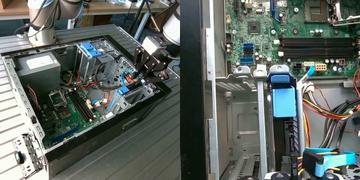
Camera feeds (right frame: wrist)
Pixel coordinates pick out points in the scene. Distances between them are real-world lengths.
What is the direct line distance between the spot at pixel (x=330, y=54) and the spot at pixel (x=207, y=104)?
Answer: 9 inches
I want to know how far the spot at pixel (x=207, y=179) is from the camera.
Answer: 6 inches
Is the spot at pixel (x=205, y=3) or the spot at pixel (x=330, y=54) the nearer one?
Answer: The spot at pixel (x=205, y=3)
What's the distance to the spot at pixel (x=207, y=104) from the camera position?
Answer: 6 inches
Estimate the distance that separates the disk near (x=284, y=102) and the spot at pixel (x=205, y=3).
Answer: 4 inches
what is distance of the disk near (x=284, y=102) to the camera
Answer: 6 inches
